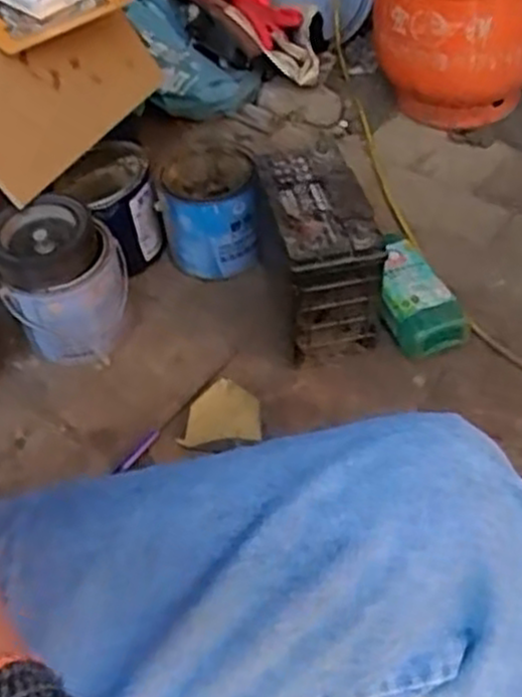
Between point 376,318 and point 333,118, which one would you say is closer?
point 376,318

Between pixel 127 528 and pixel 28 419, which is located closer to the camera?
pixel 127 528

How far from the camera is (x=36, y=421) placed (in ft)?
3.636

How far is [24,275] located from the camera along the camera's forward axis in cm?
104.4

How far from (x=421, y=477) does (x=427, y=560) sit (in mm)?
45

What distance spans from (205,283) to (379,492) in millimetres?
838

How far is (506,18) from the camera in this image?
124.0 centimetres

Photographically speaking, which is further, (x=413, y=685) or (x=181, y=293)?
(x=181, y=293)

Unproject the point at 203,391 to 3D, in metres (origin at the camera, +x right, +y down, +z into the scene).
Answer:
(-0.079, 0.058, 1.099)

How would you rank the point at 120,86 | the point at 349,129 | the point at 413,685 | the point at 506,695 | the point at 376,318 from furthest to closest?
the point at 349,129
the point at 120,86
the point at 376,318
the point at 506,695
the point at 413,685

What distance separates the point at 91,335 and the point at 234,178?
360mm

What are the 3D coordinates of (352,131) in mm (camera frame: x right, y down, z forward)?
(180, -427, 1518)

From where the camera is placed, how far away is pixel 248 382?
111.6 cm

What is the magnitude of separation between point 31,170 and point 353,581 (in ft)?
3.077

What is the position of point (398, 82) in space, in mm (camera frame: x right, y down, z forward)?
(263, -507, 1467)

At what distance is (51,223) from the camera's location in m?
1.085

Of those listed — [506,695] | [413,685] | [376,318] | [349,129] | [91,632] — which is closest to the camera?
[91,632]

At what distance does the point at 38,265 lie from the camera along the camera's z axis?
1.053m

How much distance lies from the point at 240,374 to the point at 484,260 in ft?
1.455

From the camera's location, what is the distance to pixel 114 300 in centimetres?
110.8

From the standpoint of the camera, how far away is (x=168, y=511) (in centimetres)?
44.8

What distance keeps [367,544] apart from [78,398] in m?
0.788

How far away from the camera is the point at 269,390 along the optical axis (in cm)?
110.7
